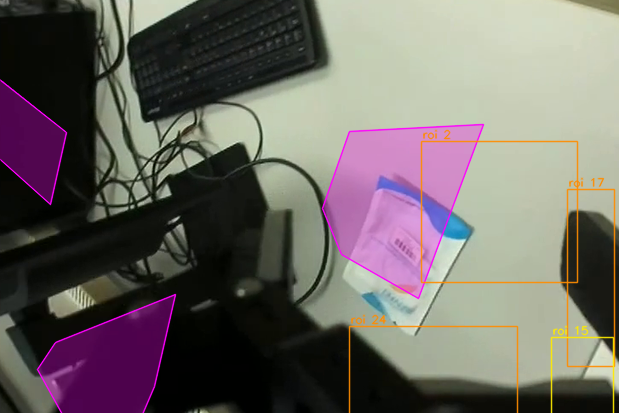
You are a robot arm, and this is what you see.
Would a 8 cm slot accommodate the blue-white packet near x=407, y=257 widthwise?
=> No.
